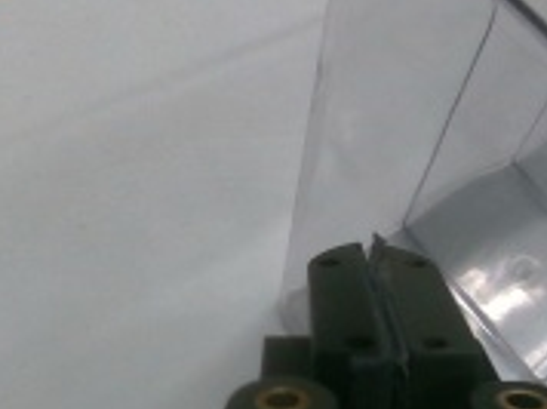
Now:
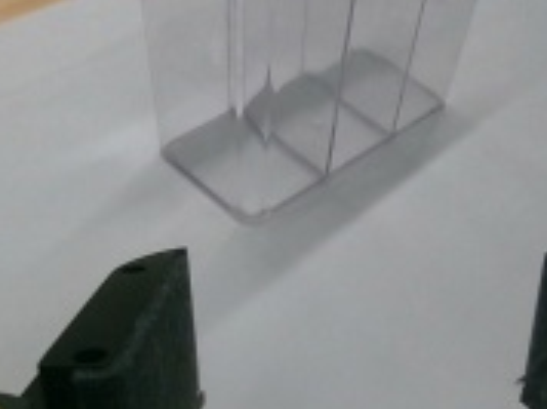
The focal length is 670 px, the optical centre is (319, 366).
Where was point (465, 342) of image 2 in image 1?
out of view
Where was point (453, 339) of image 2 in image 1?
out of view
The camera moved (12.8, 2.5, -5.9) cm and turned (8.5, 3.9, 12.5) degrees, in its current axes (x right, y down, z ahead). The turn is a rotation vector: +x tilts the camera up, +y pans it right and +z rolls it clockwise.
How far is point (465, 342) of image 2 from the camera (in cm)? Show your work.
In image 1: out of view, so can't triangulate
Depth by eye ≈ 23.6 cm
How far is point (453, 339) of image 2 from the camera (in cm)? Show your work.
In image 1: out of view, so can't triangulate
Depth by eye ≈ 23.6 cm
